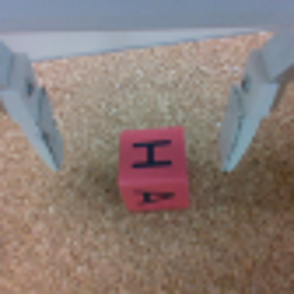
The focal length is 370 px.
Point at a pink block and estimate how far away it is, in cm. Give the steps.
Pixel: (152, 173)
Edges: (154, 131), (154, 208)
Size in pixels = 208 - 131 = 77 px
Real size ~ 4.2 cm
Distance = focal length * real size / size in pixels = 370 * 4.2 / 77 = 20.2 cm
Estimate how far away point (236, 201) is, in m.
0.21
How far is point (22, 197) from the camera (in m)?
0.23
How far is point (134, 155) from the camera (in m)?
0.19
